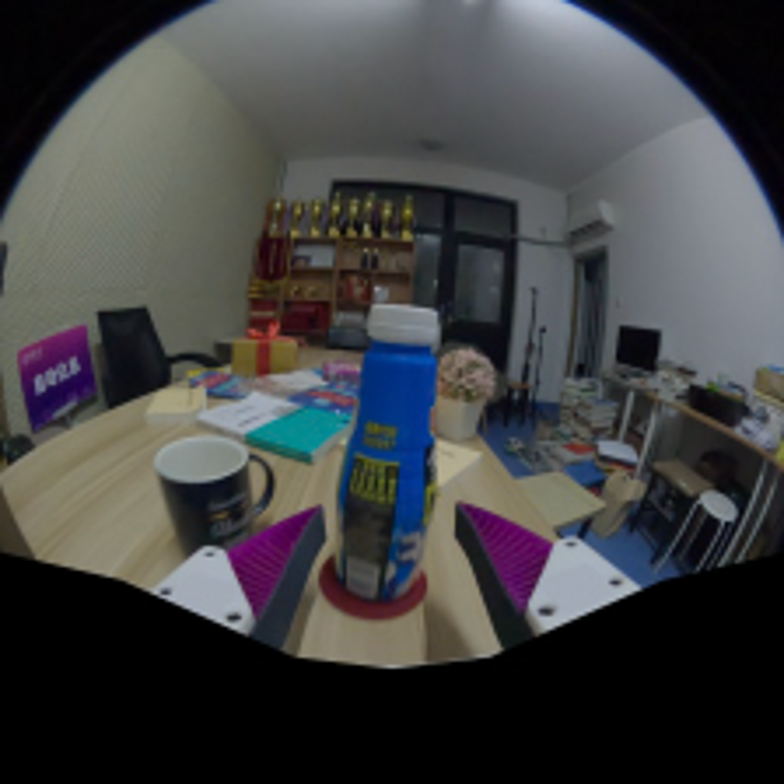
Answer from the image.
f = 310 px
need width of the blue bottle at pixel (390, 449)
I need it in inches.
1.4 in
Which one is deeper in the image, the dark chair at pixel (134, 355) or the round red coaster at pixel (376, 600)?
It's the dark chair.
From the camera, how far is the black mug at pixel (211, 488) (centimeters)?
The depth is 16.3 cm.
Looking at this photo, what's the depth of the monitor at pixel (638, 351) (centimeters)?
Its depth is about 197.8 cm.
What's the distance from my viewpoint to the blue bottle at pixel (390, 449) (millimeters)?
I'd say 125 mm.
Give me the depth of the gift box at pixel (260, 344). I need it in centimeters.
It's 81.7 cm away.
